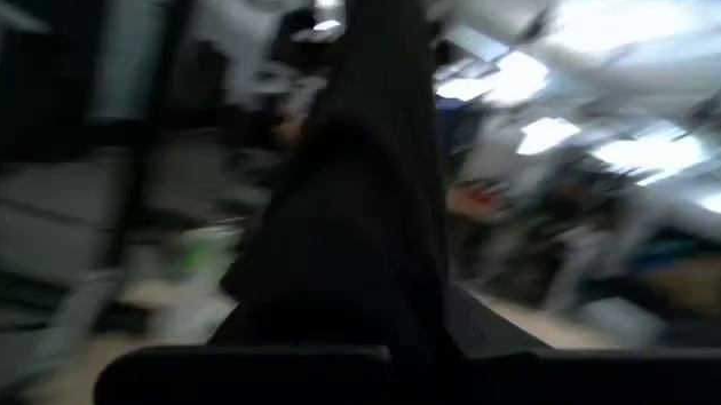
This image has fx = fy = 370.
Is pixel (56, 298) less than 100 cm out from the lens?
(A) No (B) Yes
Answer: (B) Yes
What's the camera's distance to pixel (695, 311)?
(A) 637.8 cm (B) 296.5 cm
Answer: (B) 296.5 cm
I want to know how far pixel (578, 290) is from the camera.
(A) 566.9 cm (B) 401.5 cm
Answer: (B) 401.5 cm
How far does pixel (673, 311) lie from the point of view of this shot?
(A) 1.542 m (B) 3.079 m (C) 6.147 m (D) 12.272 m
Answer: (B) 3.079 m
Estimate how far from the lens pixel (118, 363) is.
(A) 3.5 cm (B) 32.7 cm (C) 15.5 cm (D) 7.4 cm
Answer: (A) 3.5 cm
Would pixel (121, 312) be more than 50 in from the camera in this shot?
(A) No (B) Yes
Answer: (A) No
